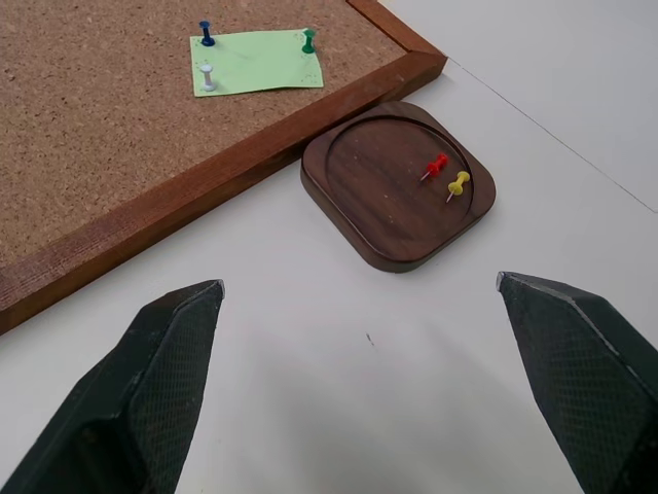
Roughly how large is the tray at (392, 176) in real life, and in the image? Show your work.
Physical span: about 8.7 cm
Edge pixels: (346, 121), (449, 243)
Span in the image = sqrt((449 - 346)^2 + (243 - 121)^2) = 160 px
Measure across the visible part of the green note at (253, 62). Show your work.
Physical span: about 7.2 cm
Edge pixels: (192, 67), (316, 57)
Span in the image = sqrt((316 - 192)^2 + (67 - 57)^2) = 124 px
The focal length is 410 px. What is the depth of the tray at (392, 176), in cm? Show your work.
Distance from the camera = focal length * physical span / span in the image = 410 * 8.7 / 160 = 22.3 cm
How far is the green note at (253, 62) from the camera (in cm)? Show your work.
Distance from the camera = focal length * physical span / span in the image = 410 * 7.2 / 124 = 23.8 cm
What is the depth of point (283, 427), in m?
0.163
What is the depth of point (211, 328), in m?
0.096
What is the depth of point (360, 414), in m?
0.169
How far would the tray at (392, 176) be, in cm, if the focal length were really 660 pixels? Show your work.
Distance from the camera = focal length * physical span / span in the image = 660 * 8.7 / 160 = 35.9 cm
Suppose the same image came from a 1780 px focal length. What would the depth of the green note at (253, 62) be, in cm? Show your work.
Distance from the camera = focal length * physical span / span in the image = 1780 * 7.2 / 124 = 103.4 cm
